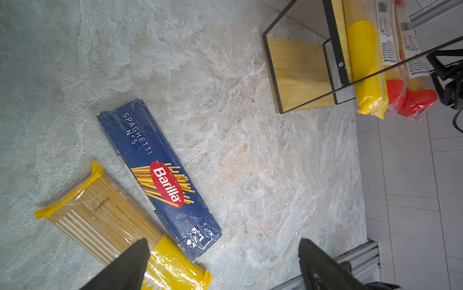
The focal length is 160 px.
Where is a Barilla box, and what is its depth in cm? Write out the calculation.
Position in the image: (131, 128)
Opposite edges: (118, 107), (205, 251)
Span in the image = sqrt((205 - 118)^2 + (251 - 107)^2) = 168 px
Physical span ≈ 26.9 cm
Distance from the camera = focal length * physical span / span in the image = 160 * 26.9 / 168 = 25.6 cm
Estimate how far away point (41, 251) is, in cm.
21.8
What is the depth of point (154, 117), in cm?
30.5
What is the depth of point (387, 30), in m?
0.321
